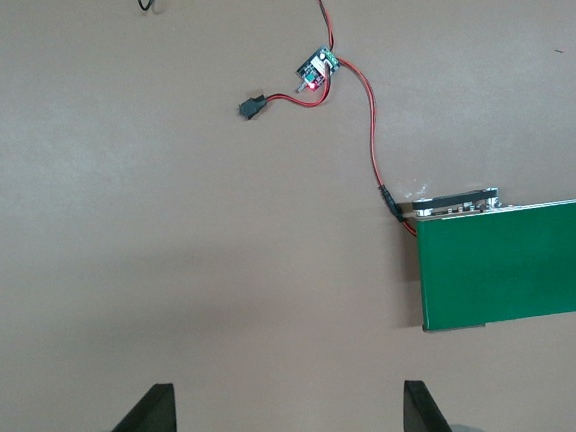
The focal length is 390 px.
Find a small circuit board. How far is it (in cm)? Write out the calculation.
Pixel: (311, 72)
Opposite edges: (297, 88), (333, 54)
Span in the image = sqrt((333 - 297)^2 + (88 - 54)^2) = 50 px
Actual span ≈ 6.4 cm
Distance from the camera = focal length * actual span / span in the image = 390 * 6.4 / 50 = 49.9 cm
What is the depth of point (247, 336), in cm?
58.9
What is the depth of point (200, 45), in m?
0.510
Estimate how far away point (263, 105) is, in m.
0.519
